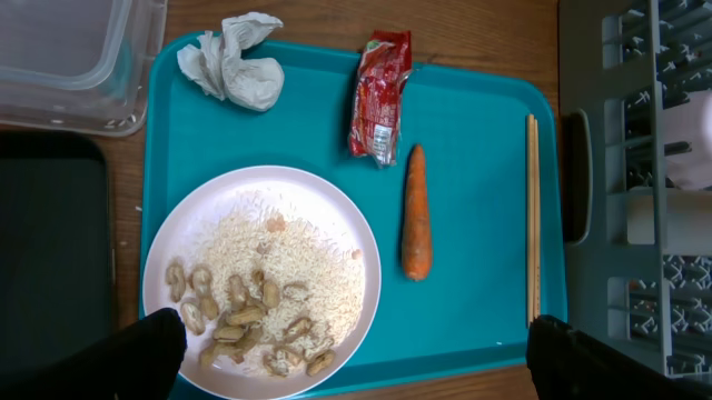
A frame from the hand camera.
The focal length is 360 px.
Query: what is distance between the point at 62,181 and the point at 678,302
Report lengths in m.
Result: 0.575 m
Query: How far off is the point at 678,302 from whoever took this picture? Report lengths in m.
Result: 0.371 m
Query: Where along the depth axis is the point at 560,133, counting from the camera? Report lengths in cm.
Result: 43.4 cm
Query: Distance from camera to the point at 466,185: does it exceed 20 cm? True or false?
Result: True
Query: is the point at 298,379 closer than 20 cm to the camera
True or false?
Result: False
